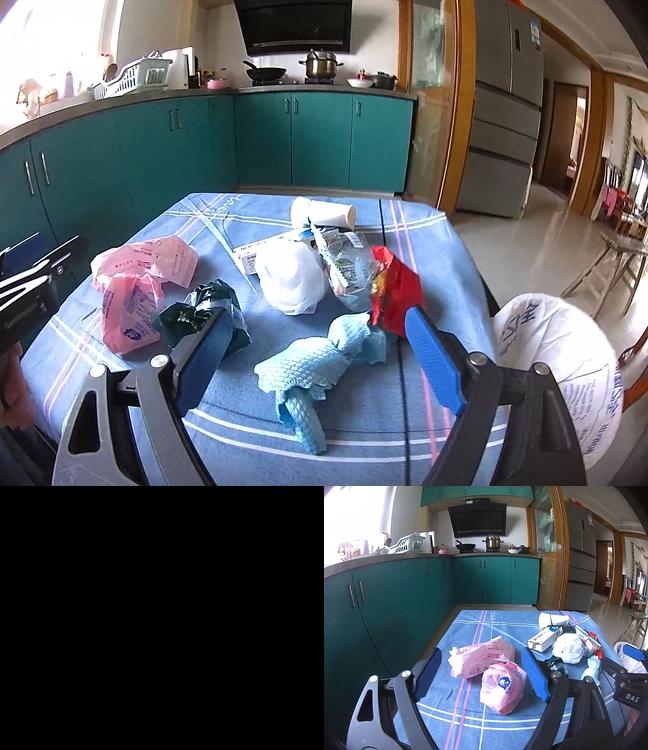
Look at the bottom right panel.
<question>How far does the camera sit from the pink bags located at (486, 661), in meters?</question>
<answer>0.219 meters</answer>
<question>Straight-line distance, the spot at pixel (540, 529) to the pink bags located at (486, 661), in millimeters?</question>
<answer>1962 millimeters</answer>
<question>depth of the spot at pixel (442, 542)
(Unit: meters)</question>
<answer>1.881 meters</answer>
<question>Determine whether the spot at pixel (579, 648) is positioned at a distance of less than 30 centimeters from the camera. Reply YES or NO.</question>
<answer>YES</answer>
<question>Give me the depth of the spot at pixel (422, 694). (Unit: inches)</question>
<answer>2.5 inches</answer>
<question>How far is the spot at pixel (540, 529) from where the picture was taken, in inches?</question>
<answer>52.8 inches</answer>
